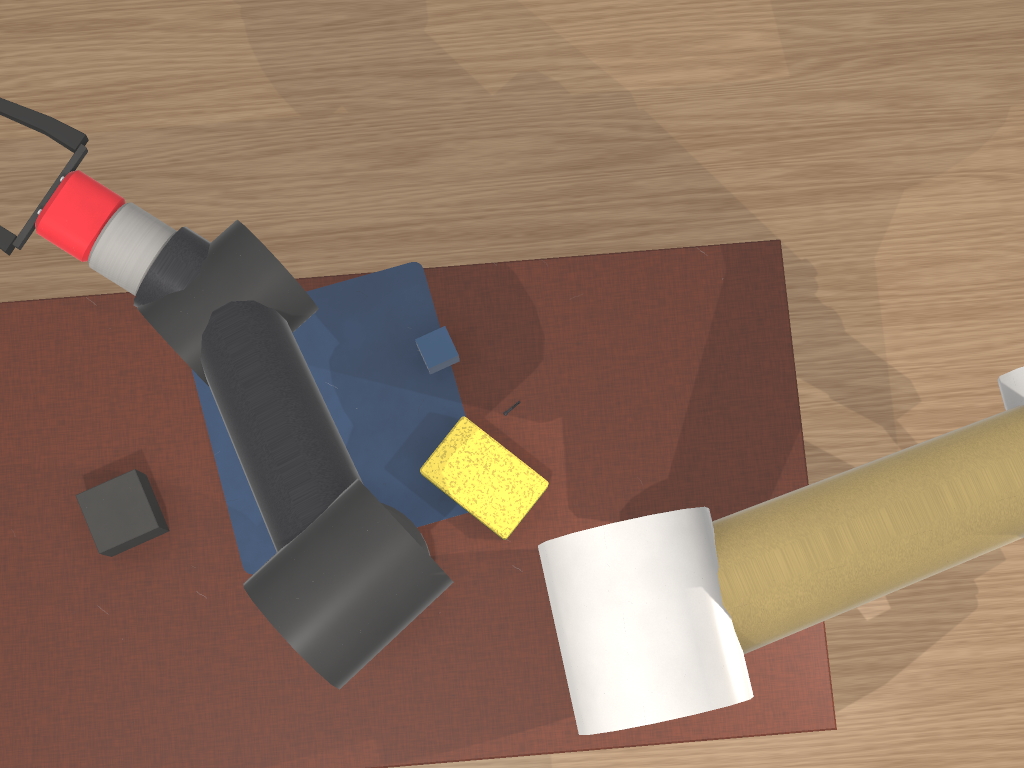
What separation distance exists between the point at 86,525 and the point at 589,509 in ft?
1.679

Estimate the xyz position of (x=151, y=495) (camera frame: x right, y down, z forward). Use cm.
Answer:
(-36.3, 11.2, 160.1)

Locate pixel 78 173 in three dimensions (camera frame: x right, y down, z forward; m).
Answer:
(-0.372, -0.181, 1.365)

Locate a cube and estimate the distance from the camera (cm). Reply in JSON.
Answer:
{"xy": [437, 350], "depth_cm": 161.1}

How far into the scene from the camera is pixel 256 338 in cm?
130.4

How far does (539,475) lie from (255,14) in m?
1.088

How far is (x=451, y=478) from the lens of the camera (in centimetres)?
159.4

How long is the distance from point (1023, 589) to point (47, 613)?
1339 millimetres

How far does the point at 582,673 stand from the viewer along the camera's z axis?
3.106 ft

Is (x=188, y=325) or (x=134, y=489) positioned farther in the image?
(x=134, y=489)

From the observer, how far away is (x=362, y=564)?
113.6 cm

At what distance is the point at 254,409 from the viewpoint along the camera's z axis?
49.43 inches

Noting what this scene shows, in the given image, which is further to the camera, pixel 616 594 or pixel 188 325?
pixel 188 325

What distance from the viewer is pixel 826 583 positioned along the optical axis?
38.68 inches

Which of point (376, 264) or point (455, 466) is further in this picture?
point (376, 264)

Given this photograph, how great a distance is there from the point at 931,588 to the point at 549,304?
873mm

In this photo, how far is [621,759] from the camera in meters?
2.187

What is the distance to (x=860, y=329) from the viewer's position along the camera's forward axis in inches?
90.12

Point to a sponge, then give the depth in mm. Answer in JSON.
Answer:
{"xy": [484, 478], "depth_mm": 1594}
